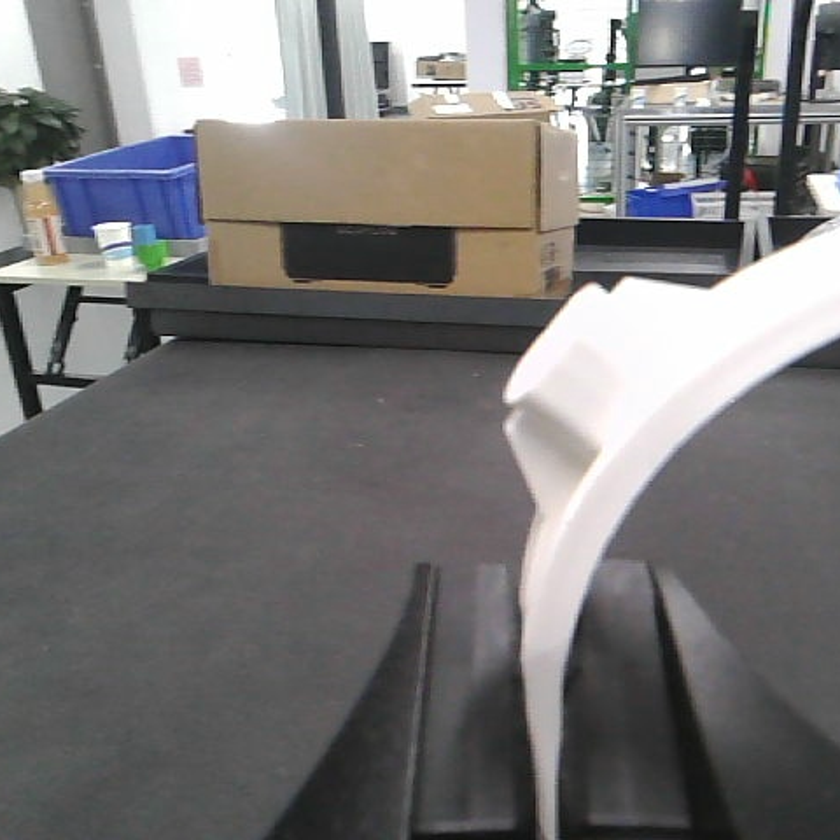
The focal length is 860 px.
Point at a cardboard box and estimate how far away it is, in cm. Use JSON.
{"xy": [385, 200], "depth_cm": 108.2}
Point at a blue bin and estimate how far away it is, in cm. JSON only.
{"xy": [123, 184], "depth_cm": 172.3}
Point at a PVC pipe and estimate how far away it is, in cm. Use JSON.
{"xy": [769, 335], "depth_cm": 8.4}
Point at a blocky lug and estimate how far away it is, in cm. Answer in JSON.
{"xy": [567, 375], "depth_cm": 9.3}
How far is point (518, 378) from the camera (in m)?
0.097
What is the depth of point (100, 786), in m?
0.494
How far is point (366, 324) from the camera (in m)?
1.128
